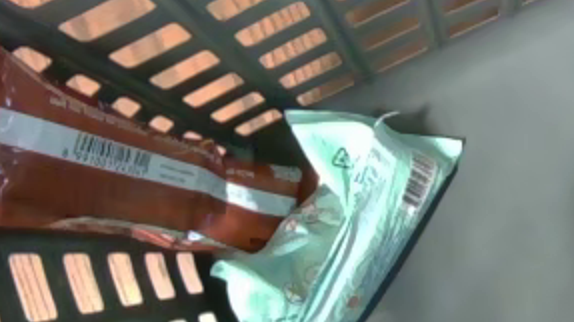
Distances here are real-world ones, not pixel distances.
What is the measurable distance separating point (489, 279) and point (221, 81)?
0.147m

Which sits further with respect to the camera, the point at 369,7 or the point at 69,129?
the point at 369,7

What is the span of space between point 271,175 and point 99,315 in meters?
0.091

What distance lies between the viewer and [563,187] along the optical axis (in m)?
0.283

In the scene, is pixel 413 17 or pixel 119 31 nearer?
pixel 119 31

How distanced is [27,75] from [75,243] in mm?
71

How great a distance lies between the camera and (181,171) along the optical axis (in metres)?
0.249

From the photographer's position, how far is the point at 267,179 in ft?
0.951

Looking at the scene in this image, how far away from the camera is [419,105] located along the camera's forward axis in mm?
306

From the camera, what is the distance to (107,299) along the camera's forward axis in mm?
248

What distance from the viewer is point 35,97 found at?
197mm

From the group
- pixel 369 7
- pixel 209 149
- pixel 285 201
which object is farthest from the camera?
pixel 285 201

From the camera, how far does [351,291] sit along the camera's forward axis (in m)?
0.267

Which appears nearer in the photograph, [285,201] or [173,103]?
[173,103]

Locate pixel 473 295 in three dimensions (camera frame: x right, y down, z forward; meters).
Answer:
(0.086, 0.062, 0.289)

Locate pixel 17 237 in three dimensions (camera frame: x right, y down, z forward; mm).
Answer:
(-82, 24, 221)

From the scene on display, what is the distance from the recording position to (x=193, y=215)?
0.868ft

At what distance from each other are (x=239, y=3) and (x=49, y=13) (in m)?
0.055

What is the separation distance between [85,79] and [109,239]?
0.224ft

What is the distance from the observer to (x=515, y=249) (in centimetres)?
28.6

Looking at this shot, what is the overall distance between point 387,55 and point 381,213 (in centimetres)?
7.1

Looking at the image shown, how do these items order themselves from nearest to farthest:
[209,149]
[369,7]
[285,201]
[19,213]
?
1. [19,213]
2. [369,7]
3. [209,149]
4. [285,201]

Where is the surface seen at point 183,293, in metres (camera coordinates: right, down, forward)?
(-0.043, 0.057, 0.291)
